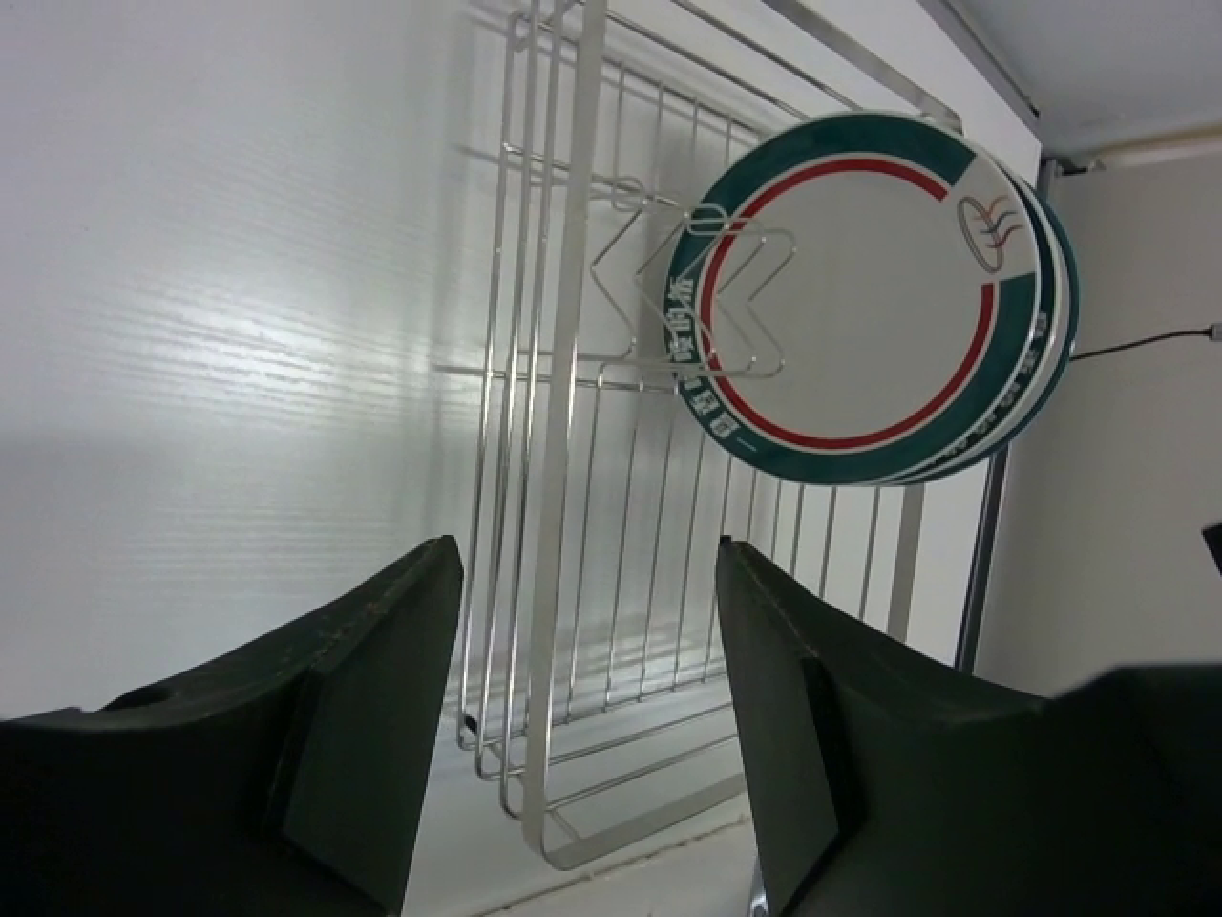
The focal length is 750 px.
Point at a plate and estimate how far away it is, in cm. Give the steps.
Location: (837, 363)
Edge pixels: (665, 298), (1041, 298)
Apparent size = 1041 - 665 = 376 px
Real size ~ 19.8 cm
Depth = focal length * real size / apparent size = 750 * 19.8 / 376 = 39.5 cm
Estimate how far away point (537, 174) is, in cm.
39.2
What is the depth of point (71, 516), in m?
0.275
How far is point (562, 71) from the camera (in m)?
0.392
